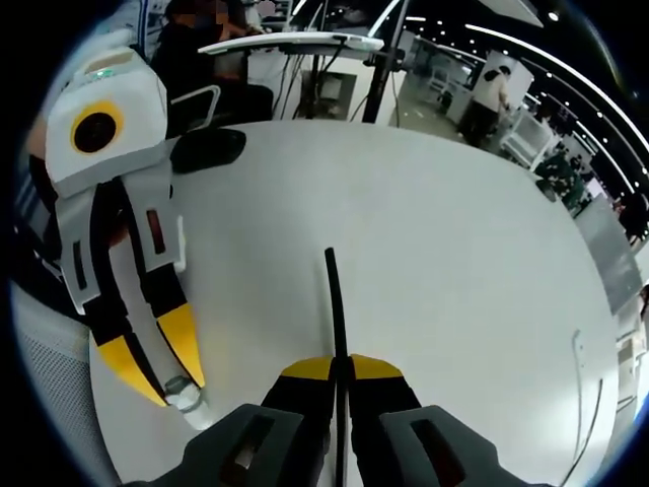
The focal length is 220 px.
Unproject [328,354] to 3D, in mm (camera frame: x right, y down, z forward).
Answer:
(-4, 64, 124)

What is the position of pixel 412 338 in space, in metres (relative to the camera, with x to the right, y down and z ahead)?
(0.055, 0.061, 0.137)

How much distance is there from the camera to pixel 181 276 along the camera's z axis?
0.433 ft

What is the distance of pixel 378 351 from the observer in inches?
5.08

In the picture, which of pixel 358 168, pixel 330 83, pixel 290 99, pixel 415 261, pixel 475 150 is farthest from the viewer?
pixel 330 83

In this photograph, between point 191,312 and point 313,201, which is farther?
point 313,201

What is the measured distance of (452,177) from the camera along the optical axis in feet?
0.886

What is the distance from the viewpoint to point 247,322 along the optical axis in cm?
12.6

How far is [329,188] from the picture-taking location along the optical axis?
205mm

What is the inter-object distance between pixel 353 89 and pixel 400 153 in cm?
145.0

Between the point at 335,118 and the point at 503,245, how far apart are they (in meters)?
1.956

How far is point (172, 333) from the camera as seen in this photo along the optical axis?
8.1cm

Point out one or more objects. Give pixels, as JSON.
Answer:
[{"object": "cable", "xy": [334, 294]}]

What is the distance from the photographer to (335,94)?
172.6cm

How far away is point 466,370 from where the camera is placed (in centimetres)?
12.6

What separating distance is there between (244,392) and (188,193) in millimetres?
188

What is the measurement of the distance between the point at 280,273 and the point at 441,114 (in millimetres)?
4157

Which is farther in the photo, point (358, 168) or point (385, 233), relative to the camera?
point (358, 168)
